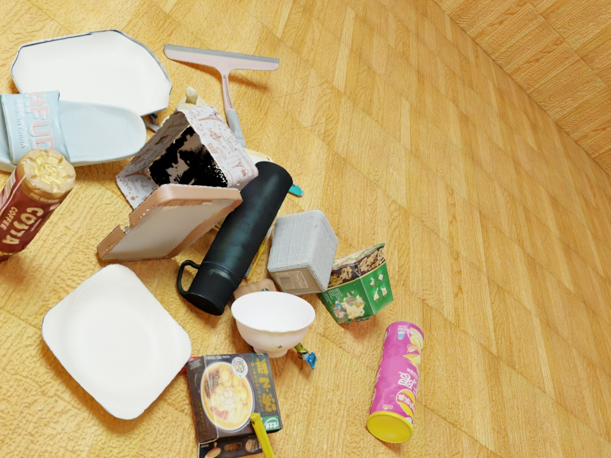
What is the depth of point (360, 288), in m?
0.97
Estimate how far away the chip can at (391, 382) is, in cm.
98.9
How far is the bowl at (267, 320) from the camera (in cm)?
83.5
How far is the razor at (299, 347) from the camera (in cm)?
89.9
